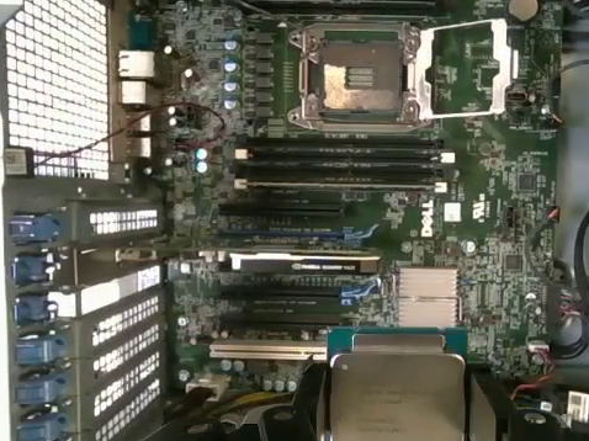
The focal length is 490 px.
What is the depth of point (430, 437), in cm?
15.5
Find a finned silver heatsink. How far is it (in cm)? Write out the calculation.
Pixel: (428, 288)
Edges: (399, 297), (459, 297)
Size in the image = 459 - 399 = 60 px
True size ≈ 4.3 cm
Depth = focal length × true size / size in the image = 490 × 4.3 / 60 = 35.1 cm
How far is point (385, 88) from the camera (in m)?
0.348
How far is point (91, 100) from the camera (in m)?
0.298
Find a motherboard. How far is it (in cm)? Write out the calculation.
Pixel: (354, 174)
Edges: (152, 168), (556, 171)
Size in the image = √((556 - 152)² + (171 - 168)²) = 404 px
True size ≈ 29.5 cm
Depth = focal length × true size / size in the image = 490 × 29.5 / 404 = 35.8 cm
